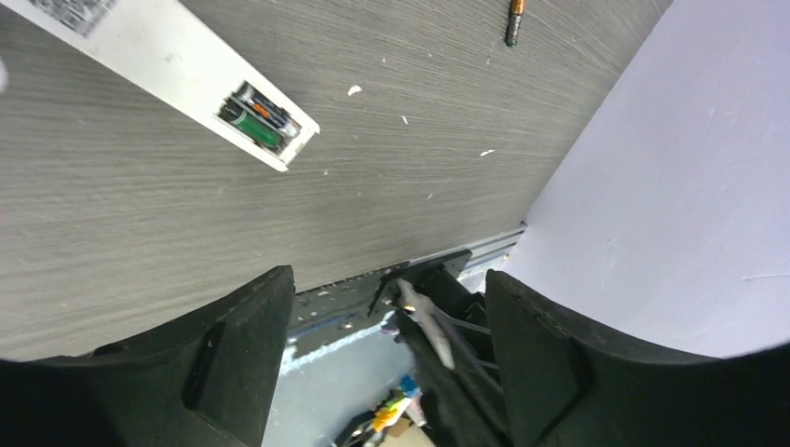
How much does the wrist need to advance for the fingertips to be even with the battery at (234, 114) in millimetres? around 81 millimeters
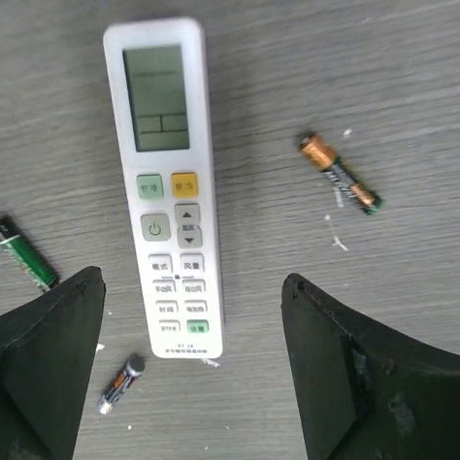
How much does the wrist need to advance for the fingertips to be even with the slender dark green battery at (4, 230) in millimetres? around 48 millimeters
